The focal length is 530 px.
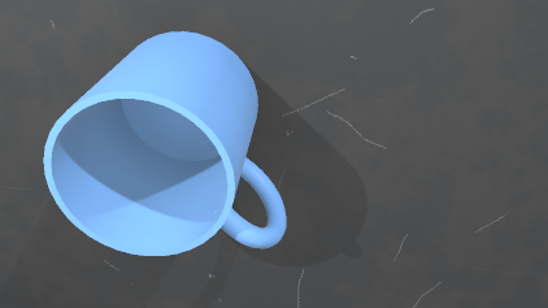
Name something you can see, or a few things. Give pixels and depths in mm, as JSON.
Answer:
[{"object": "mug", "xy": [160, 155], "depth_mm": 310}]

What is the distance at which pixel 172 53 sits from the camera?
248 mm

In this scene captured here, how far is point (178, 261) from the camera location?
353mm

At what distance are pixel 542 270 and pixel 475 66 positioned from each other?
0.494ft

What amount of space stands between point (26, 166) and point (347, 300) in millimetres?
218

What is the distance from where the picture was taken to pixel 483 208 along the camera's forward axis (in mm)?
316

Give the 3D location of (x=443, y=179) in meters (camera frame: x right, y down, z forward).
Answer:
(0.101, 0.015, 0.309)

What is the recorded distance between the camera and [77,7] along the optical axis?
28.1 cm

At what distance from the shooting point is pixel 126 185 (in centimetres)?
27.3

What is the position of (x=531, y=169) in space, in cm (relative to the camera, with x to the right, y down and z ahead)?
(15.1, 0.9, 30.1)

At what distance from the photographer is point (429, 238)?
329 millimetres

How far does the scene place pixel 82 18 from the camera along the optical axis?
28.4 centimetres

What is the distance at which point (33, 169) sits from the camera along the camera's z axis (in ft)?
1.079
